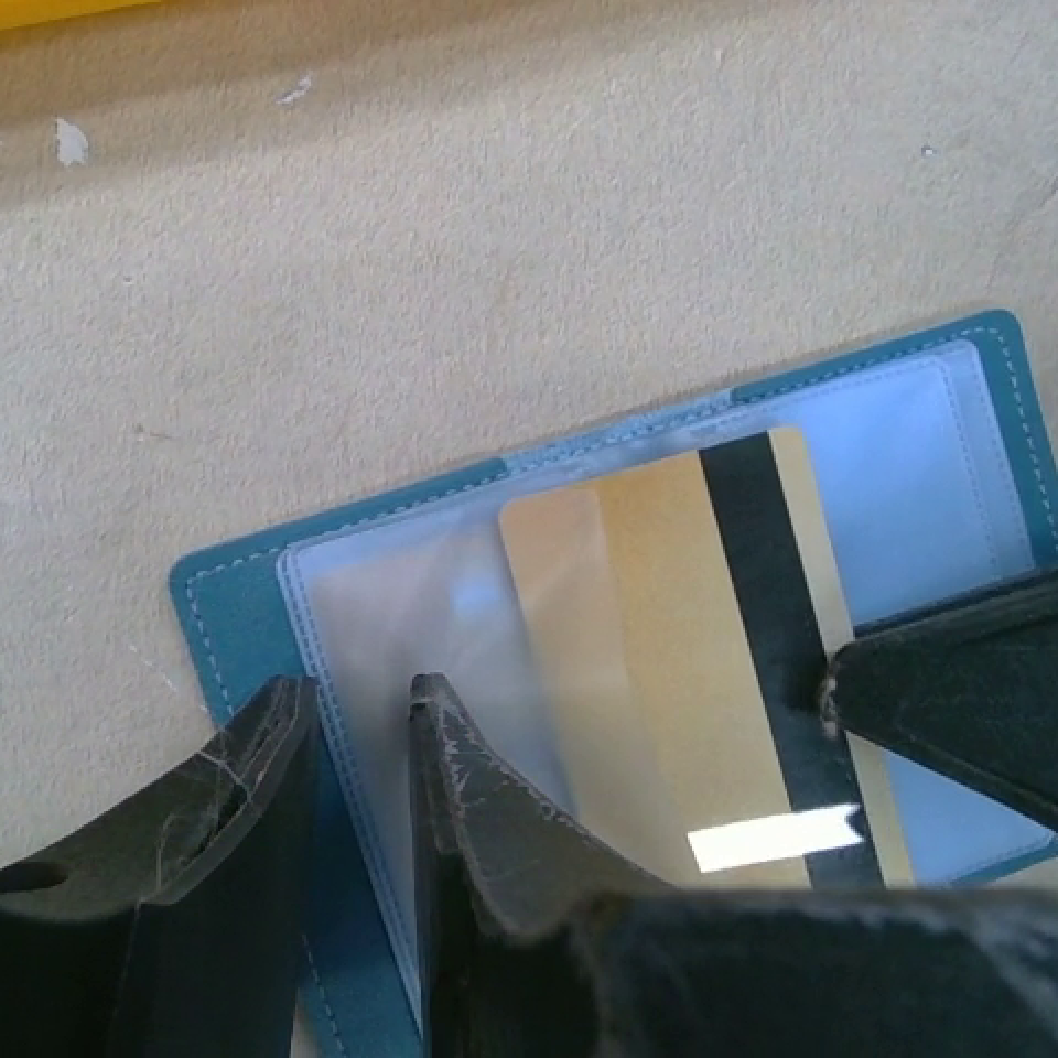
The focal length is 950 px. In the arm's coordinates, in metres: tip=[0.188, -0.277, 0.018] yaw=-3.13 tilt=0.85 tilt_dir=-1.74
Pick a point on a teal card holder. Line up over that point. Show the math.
Teal card holder: at (236, 607)
Where the gripper would land: (357, 694)
Gap right in the picture ≈ -0.019 m
Gap up in the picture ≈ 0.013 m
Picture right, in the arm's axes = (cos(yaw), sin(yaw)) = (cos(-3.13), sin(-3.13)) = (-1.000, -0.012)
Picture up, in the arm's axes = (-sin(yaw), cos(yaw)) = (0.012, -1.000)
Move = gap right × picture right + gap up × picture up = -0.019 × (-1.000, -0.012) + 0.013 × (0.012, -1.000) = (0.019, -0.013) m
New position = tip + move = (0.188, -0.277) + (0.019, -0.013) = (0.207, -0.290) m
Length of the move = √(0.019² + (-0.013)²) = 0.023 m
Lined up already (within 0.02 m)? 0.023 ≥ 0.02, so no
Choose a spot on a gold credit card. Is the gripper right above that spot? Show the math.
Gold credit card: at (655, 640)
Where the gripper would land: (357, 694)
Gap right in the picture ≈ 0.049 m
Gap up in the picture ≈ 0.008 m
Picture right, in the arm's axes = (cos(yaw), sin(yaw)) = (cos(-3.13), sin(-3.13)) = (-1.000, -0.012)
Picture up, in the arm's axes = (-sin(yaw), cos(yaw)) = (0.012, -1.000)
Move = gap right × picture right + gap up × picture up = 0.049 × (-1.000, -0.012) + 0.008 × (0.012, -1.000) = (-0.049, -0.009) m
New position = tip + move = (0.188, -0.277) + (-0.049, -0.009) = (0.139, -0.286) m
Length of the move = √((-0.049)² + (-0.009)²) = 0.050 m
Lined up (within 0.02 m)? 0.050 ≥ 0.02, so no
